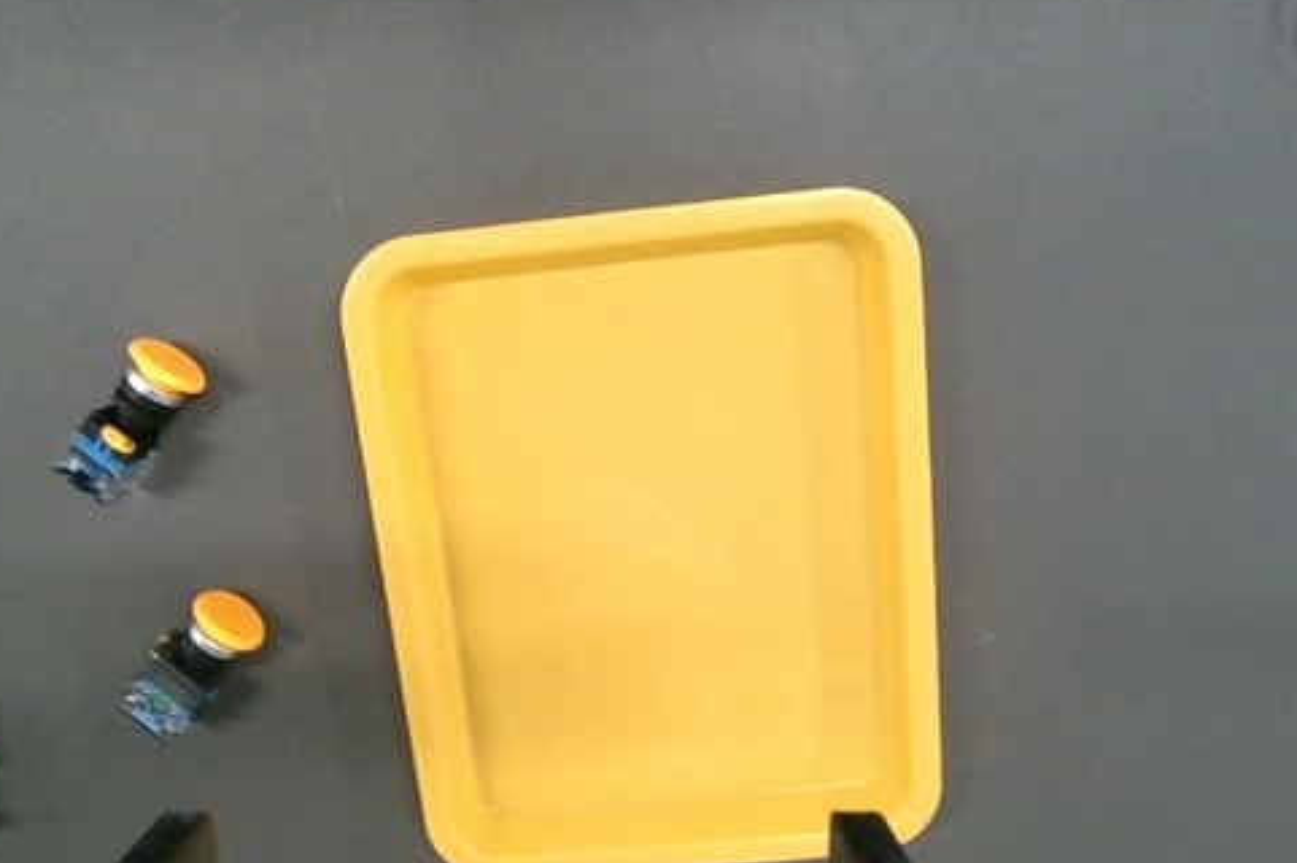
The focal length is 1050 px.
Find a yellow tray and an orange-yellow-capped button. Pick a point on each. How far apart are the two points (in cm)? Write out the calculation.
Yellow tray: at (645, 424), depth ≈ 51.7 cm
Orange-yellow-capped button: at (165, 368), depth ≈ 49.9 cm
Gap across the image ≈ 23.3 cm
Depth gap = 51.7 − 49.9 = 1.8 cm
Distance = √(gap across the image² + depth gap²) = √(23.3² + 1.8²) = 23.4 cm
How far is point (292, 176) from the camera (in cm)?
50.2
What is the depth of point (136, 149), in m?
0.503
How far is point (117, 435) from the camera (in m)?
0.499
